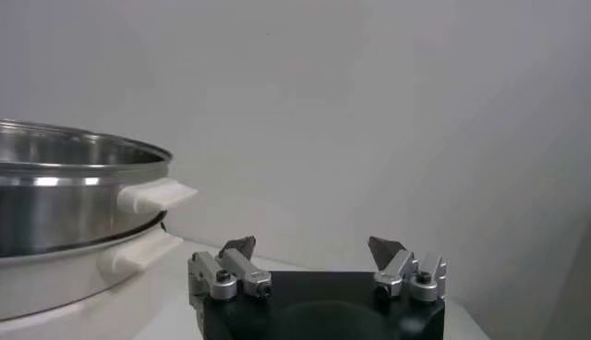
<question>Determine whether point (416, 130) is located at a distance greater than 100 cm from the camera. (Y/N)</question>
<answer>N</answer>
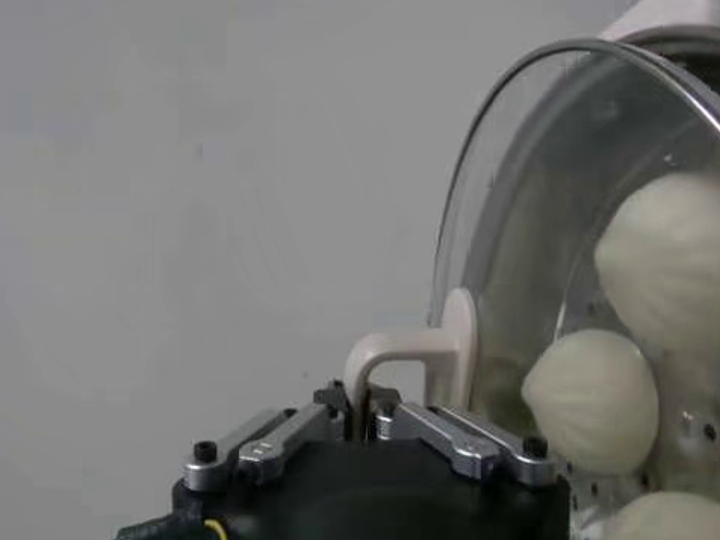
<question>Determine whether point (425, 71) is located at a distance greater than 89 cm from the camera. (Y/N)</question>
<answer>N</answer>
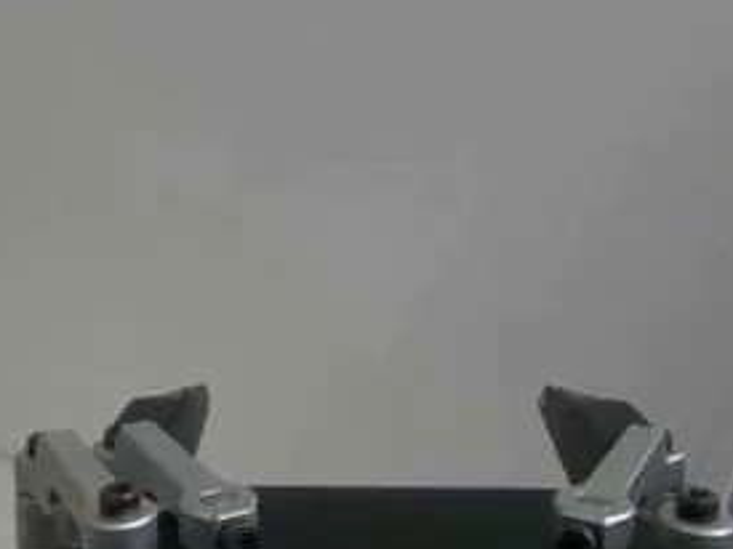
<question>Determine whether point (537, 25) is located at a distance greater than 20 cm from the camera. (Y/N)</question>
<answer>Y</answer>
